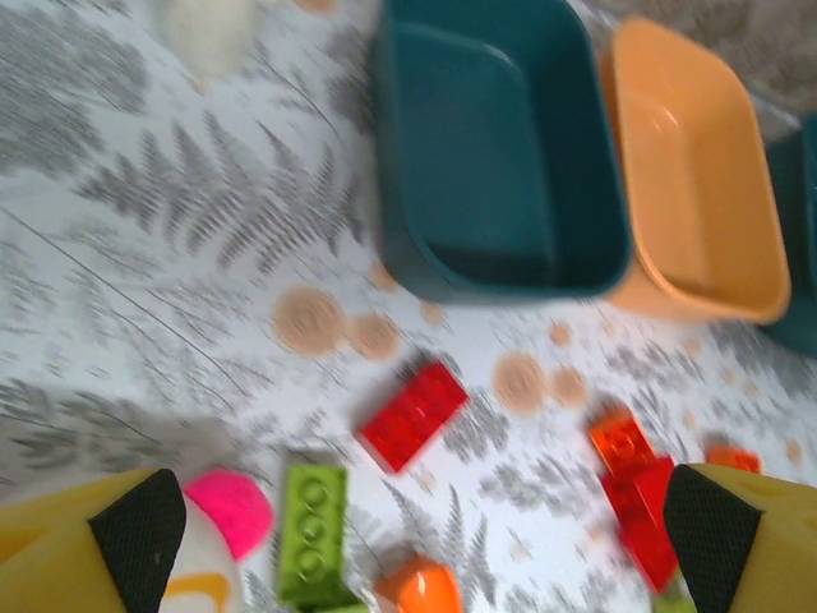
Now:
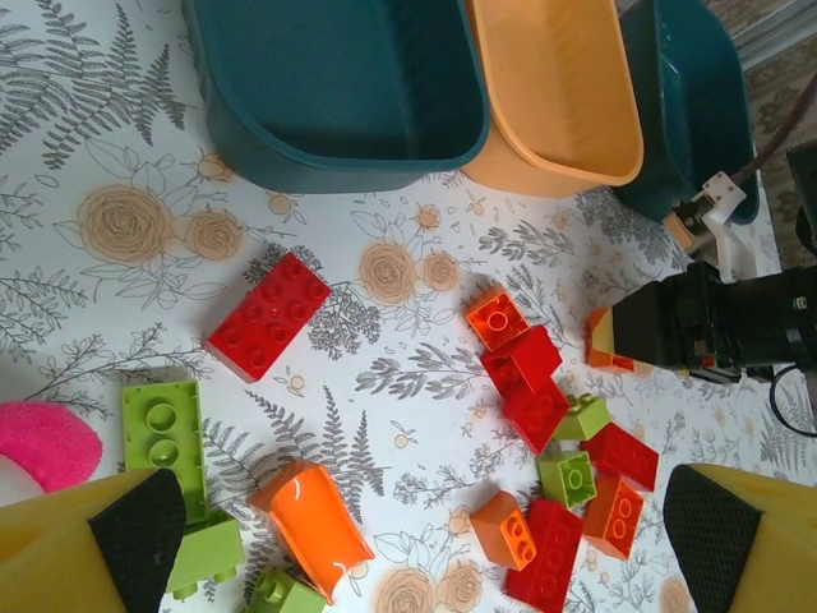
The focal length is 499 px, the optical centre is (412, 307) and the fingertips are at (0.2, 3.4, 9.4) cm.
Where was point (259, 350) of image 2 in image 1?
[401, 445]
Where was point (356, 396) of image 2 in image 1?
[480, 501]
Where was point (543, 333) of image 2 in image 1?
[669, 464]
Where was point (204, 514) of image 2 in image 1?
[337, 593]
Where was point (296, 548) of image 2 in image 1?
out of view
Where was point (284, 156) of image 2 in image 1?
[441, 275]
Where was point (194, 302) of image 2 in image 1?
[352, 394]
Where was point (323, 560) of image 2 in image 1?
out of view
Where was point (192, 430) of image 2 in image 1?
[337, 512]
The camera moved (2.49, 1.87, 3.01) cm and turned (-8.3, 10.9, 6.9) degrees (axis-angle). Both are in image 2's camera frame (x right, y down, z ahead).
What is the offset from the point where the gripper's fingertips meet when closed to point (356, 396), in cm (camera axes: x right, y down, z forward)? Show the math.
Match in image 1: (480, 501)
Lens distortion: small
Corrected for the turn = (480, 501) rotated by (8.3, -10.9, -6.9) degrees = (401, 417)
Shift in x = 401 - 356 = 45 px
Pixels from centre = 401 - 412 = -11 px
Depth = (focal length * move right - pixels from centre * move ahead) / shift = (499 * 2.49 - (-11) * 3.01) / 45 = (1242.51 - (-33.11)) / 45 = 1275.62 / 45 = 28.3 cm
Right of the camera = (x - centre x) * depth / focal length = (356 - 412) * 28.3 / 499 = -3.2 cm
Down from the camera = (y - centre y) * depth / focal length = (396 - 307) * 28.3 / 499 = 5.0 cm
Offset = (right, down, depth) - fingertips = (-3.2, 5.0, 28.3) - (0.2, 3.4, 9.4) = (-3.4, 1.6, 18.9) cm
Is that point where the fingertips would close? no
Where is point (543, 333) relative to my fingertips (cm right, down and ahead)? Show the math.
Match in image 1: (669, 464)
Lens distortion: small
Corrected for the turn = (669, 464) rotated by (8.3, -10.9, -6.9) degrees = (564, 356)
Shift in y = 356 - 333 = 23 px
Pixels from centre = 356 - 307 = 49 px
Depth = (focal length * move down - pixels from centre * move ahead) / shift = (499 * 1.87 - 49 * 3.01) / 23 = (933.13 - 147.49) / 23 = 785.64 / 23 = 34.2 cm
Right of the camera = (x - centre x) * depth / focal length = (543 - 412) * 34.2 / 499 = 9.0 cm
Down from the camera = (y - centre y) * depth / focal length = (333 - 307) * 34.2 / 499 = 1.8 cm
Offset = (right, down, depth) - fingertips = (9.0, 1.8, 34.2) - (0.2, 3.4, 9.4) = (8.8, -1.6, 24.8) cm
Is that point where the fingertips would close? no
